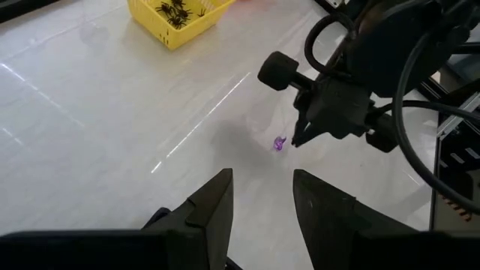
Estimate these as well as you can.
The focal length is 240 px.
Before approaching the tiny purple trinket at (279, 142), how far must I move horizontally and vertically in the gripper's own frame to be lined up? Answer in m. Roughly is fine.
0.05 meters right, 0.09 meters down
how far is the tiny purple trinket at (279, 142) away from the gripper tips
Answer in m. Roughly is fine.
about 0.29 meters
